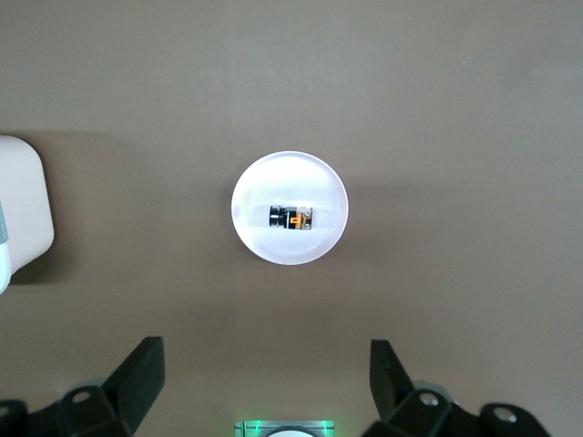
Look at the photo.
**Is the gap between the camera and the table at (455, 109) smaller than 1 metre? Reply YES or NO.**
YES

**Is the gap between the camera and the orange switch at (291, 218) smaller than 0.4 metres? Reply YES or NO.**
NO

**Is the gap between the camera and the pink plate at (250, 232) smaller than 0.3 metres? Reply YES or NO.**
NO

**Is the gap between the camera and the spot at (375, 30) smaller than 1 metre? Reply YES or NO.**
YES

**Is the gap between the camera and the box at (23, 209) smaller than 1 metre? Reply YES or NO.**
YES

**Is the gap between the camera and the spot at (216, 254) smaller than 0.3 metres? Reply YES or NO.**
NO

